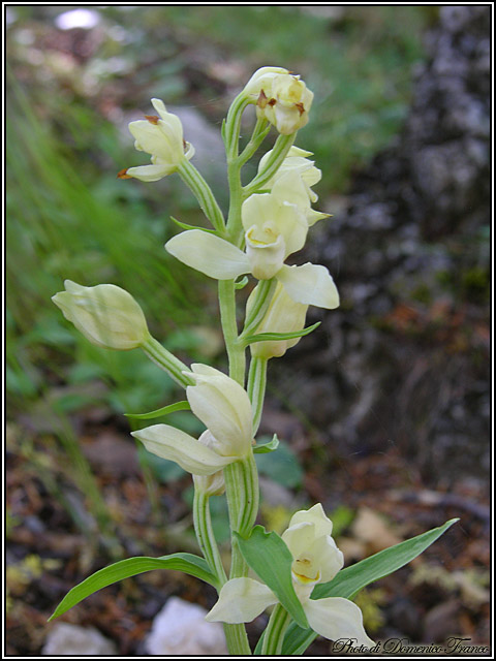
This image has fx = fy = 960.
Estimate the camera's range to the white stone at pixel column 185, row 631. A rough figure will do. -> 36 cm from the camera.
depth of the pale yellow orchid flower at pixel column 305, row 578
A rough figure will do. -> It's roughly 25 cm from the lens.
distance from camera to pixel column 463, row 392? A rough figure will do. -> Maybe 54 cm.
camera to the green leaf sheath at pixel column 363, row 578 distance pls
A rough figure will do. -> 25 cm or so.
